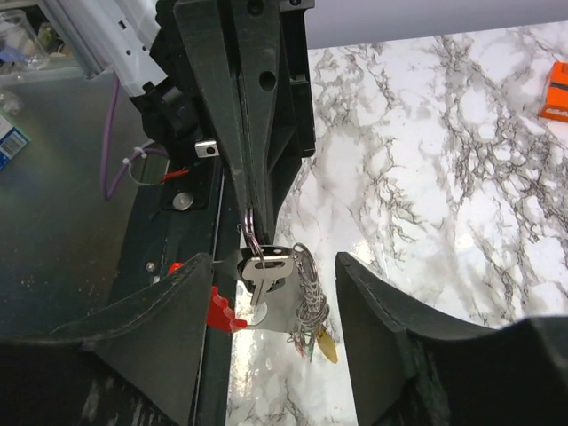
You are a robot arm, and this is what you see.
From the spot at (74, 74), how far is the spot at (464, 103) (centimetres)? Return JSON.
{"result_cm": 74.2}
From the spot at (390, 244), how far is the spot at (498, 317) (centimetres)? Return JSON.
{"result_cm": 13.4}
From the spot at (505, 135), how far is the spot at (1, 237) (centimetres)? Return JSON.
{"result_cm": 74.3}
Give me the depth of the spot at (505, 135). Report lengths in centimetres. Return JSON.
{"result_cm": 49.0}
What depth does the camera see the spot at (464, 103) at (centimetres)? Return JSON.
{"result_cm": 53.3}
